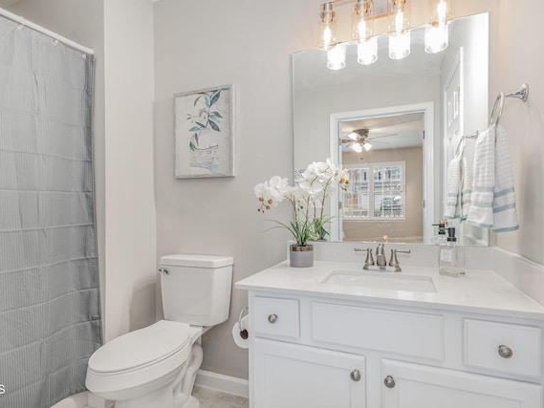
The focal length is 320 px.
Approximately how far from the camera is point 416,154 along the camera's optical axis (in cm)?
157

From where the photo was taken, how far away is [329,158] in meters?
1.73

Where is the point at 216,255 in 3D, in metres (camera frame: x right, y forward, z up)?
(-0.34, 2.01, -0.32)

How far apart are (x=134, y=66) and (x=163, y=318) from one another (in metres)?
1.61

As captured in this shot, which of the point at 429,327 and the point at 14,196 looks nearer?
the point at 429,327

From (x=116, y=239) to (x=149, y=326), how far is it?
556 millimetres

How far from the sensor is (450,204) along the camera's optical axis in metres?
1.50

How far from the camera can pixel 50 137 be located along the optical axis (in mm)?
1664

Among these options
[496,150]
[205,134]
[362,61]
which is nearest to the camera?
[496,150]

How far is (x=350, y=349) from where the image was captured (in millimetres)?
1136

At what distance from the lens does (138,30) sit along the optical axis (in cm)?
210

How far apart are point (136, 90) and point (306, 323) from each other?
1762 mm

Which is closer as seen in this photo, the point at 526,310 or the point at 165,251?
the point at 526,310

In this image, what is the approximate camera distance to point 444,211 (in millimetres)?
1517

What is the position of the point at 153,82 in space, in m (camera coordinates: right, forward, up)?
(-0.80, 2.21, 0.82)

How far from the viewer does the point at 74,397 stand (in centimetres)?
175

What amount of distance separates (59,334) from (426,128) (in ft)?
6.90

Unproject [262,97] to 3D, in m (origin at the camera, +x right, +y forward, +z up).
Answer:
(-0.05, 1.89, 0.62)

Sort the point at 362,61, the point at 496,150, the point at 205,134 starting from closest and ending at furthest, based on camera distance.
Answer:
the point at 496,150
the point at 362,61
the point at 205,134

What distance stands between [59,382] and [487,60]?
257cm

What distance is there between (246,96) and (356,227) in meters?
0.99

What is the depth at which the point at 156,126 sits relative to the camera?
2204mm

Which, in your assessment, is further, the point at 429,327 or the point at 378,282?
the point at 378,282
